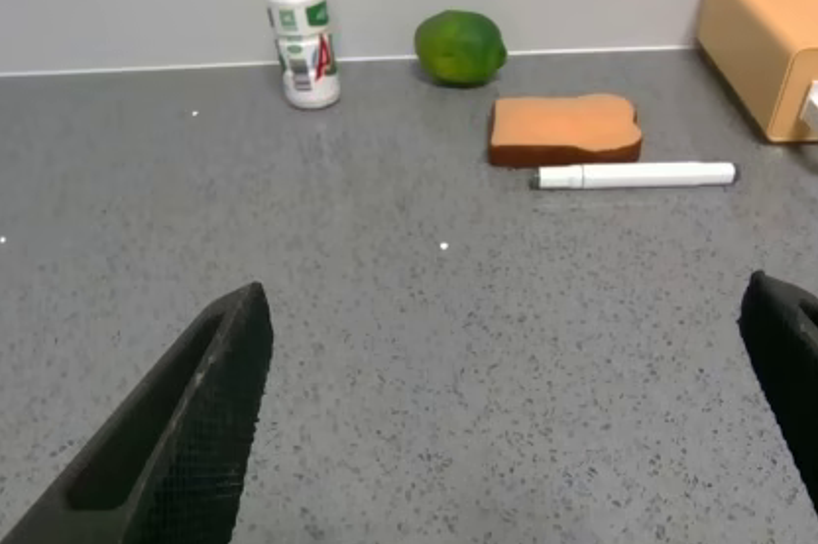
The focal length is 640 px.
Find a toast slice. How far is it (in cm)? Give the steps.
Pixel: (549, 130)
Opposite edges: (491, 133), (638, 127)
Size in the image = √((638 − 491)² + (133 − 127)²) = 147 px
Physical size ≈ 11.1 cm
Distance = focal length × physical size ÷ size in the image = 640 × 11.1 ÷ 147 = 48.3 cm
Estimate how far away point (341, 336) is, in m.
0.376
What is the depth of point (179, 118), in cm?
54.8
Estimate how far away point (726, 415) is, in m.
0.327
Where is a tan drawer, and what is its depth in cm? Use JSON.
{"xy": [797, 30], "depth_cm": 49.9}
